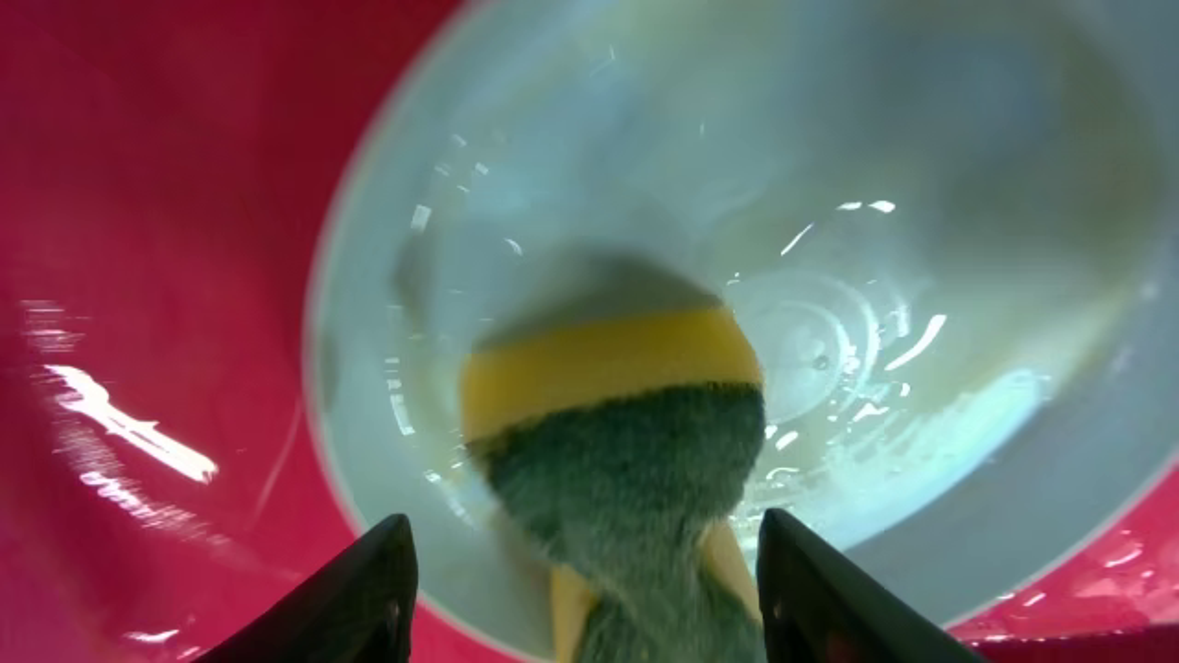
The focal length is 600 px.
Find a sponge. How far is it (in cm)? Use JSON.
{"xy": [612, 398], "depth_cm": 10.3}
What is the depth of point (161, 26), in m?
0.094
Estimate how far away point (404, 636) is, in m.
0.089
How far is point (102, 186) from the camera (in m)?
0.105
